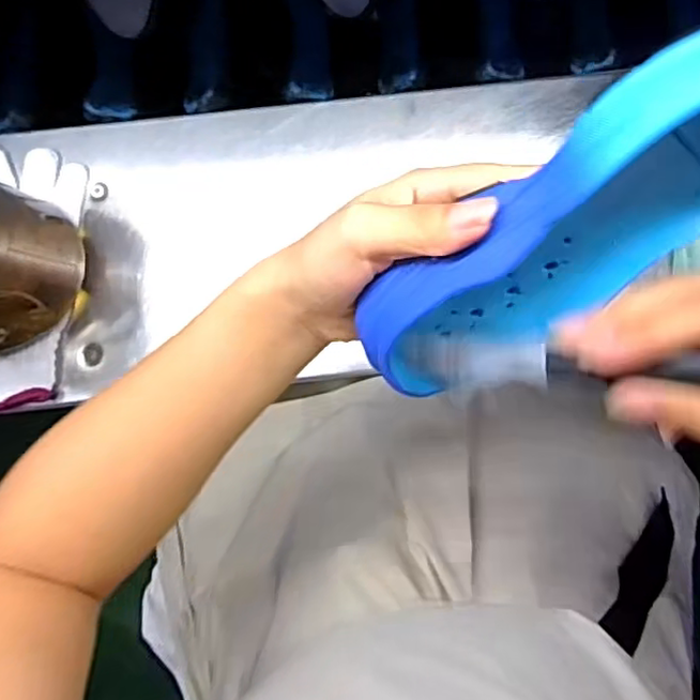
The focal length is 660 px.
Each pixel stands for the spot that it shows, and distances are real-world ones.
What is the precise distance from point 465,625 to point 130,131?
1.512 ft

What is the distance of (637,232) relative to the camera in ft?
0.84

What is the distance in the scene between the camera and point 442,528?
16.83 inches

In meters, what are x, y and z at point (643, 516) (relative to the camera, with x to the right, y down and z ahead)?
(0.216, 0.117, 0.497)

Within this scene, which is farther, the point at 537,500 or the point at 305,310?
the point at 537,500

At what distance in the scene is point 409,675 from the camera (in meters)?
0.29

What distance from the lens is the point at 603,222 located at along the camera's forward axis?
0.25 meters

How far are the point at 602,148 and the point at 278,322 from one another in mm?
158

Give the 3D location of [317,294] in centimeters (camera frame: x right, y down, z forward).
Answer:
(-1.3, -2.5, 28.3)

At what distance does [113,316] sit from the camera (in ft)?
1.96

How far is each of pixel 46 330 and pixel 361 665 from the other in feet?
1.30

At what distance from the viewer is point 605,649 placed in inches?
12.43

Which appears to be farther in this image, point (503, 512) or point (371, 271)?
point (503, 512)

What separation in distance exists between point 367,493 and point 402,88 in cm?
35.3

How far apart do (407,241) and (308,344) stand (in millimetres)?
88

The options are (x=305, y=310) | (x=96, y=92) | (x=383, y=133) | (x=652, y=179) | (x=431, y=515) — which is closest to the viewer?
(x=652, y=179)

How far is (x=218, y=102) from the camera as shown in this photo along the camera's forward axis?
0.61 metres

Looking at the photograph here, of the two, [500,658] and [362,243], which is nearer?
[362,243]

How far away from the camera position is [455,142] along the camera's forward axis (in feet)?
1.74

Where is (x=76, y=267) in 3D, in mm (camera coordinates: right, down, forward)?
(-210, -72, 553)

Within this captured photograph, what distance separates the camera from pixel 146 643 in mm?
624

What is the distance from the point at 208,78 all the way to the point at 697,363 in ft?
1.77

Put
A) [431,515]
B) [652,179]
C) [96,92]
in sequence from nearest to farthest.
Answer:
[652,179] → [431,515] → [96,92]
